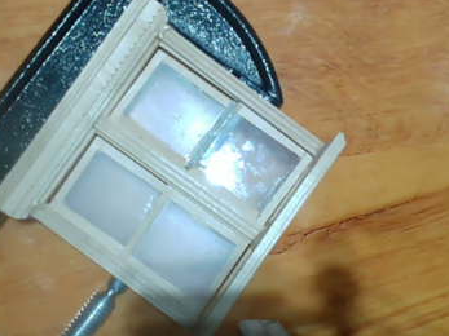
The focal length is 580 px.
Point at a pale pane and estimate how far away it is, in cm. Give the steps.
Location: (110, 197)
Endpoints: (80, 176), (142, 219)
Span in the image = √((142 - 80)² + (219 - 176)²) = 75 px
True span ≈ 4.5 cm
Depth = focal length × true span / span in the image = 580 × 4.5 / 75 = 34.8 cm
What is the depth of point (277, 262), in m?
0.371
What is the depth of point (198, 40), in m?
0.353
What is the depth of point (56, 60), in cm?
35.4
